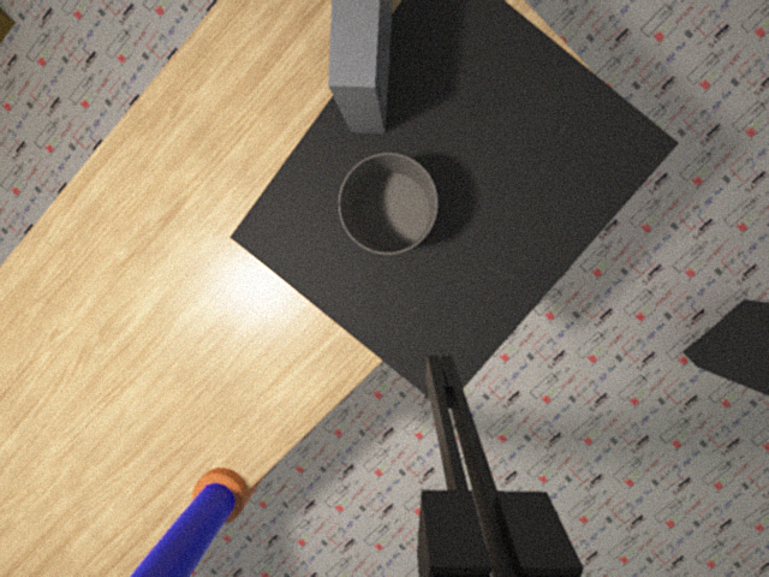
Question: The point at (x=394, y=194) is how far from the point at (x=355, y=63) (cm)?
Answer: 19.7

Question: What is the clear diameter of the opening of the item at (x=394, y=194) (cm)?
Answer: 12.4

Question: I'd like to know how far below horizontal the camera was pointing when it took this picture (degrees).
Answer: 83

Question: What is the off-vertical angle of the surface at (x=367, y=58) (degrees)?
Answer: 90

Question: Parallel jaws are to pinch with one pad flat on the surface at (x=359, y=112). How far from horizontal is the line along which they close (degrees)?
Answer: 0

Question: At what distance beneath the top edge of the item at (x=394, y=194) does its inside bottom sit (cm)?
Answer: 9.1

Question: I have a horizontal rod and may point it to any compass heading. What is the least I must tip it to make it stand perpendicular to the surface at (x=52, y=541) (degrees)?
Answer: 90

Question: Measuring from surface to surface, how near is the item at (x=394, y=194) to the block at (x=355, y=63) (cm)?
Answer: 5.4

